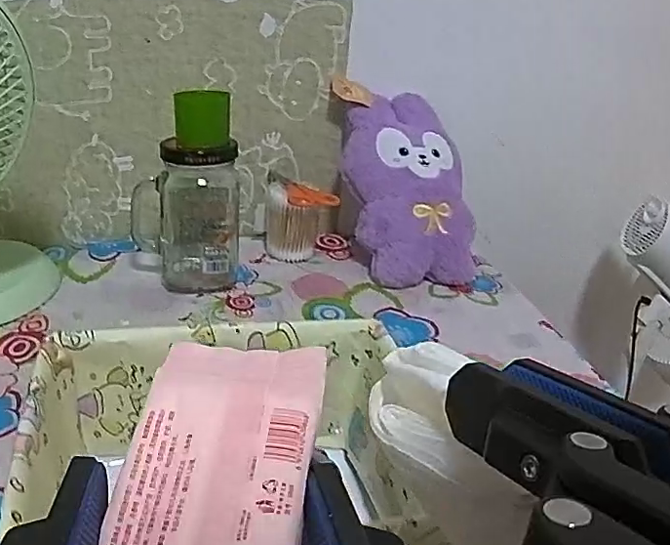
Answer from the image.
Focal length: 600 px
### Judging from the image, how far is the surface at 168,98 from the surface at 340,351? Use cm.
39.8 centimeters

### Judging from the image, how far is the surface at 96,492 from the surface at 605,533? Use cm.
9.0 centimeters

### Judging from the image, how far is the surface at 145,116 from the surface at 431,112? Use cm.
32.3 centimeters

### What's the camera depth reading for the surface at 216,69? Use cm.
62.0 centimeters

